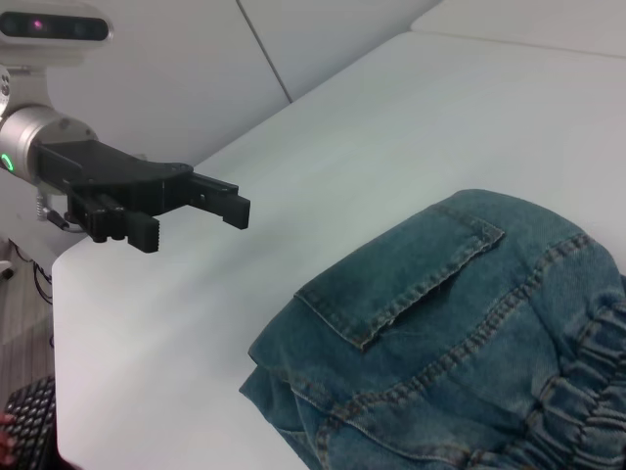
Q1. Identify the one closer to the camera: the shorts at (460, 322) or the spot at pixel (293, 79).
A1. the shorts at (460, 322)

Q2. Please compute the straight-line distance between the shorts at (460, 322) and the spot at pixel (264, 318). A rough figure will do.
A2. around 18cm

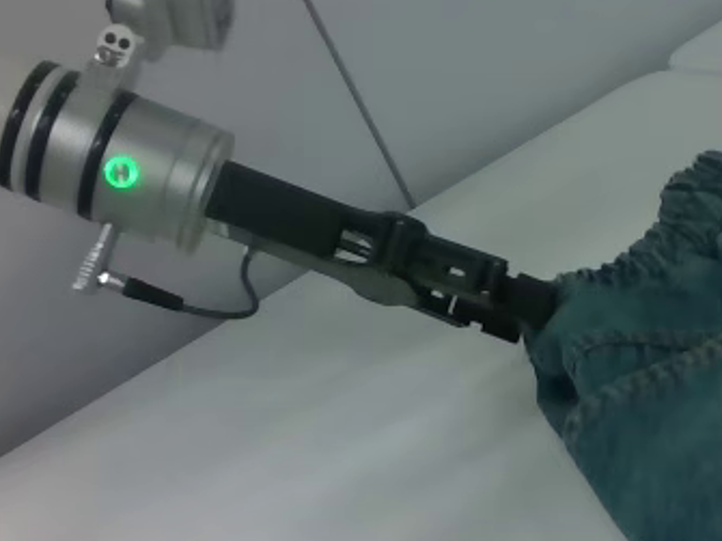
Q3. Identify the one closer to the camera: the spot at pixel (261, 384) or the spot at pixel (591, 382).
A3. the spot at pixel (591, 382)

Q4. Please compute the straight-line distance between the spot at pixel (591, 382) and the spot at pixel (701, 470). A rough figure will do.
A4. around 8cm

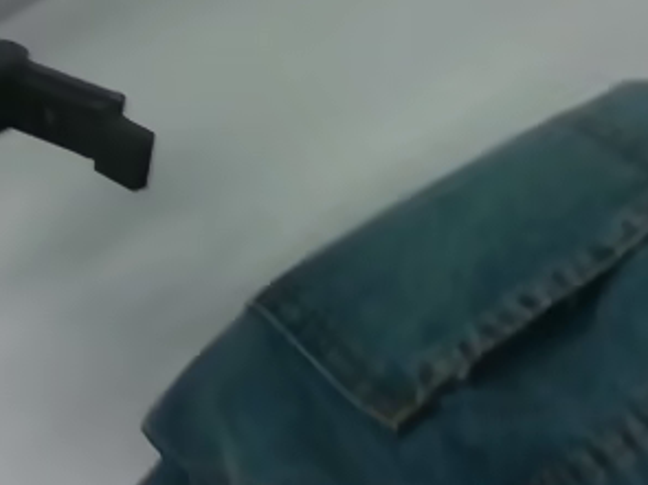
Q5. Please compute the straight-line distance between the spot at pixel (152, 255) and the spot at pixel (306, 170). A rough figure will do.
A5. around 7cm

